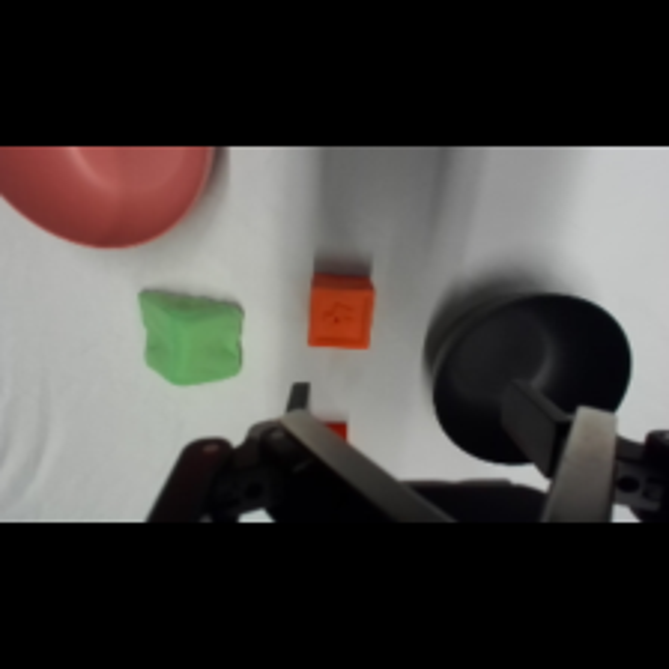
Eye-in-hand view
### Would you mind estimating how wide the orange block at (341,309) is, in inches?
Just about 2 in.

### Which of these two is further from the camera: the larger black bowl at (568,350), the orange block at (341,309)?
Looks like the larger black bowl.

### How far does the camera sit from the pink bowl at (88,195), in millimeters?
The camera is 307 mm from the pink bowl at (88,195).

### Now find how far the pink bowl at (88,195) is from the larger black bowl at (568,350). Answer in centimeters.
Looks like 47 cm.

